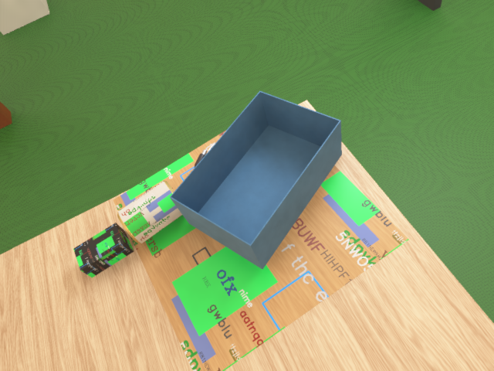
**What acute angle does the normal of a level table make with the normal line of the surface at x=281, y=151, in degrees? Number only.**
0

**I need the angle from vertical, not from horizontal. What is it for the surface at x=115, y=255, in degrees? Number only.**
0

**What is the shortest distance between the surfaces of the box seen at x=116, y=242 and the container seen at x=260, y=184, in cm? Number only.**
12

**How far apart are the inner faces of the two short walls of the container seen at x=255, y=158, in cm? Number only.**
27

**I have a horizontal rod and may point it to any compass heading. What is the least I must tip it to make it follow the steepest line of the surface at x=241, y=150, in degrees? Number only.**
90

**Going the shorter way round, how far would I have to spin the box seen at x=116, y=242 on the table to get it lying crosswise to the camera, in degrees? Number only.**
31

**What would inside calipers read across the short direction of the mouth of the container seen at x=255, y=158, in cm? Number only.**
17

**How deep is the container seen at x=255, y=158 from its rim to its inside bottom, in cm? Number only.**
10

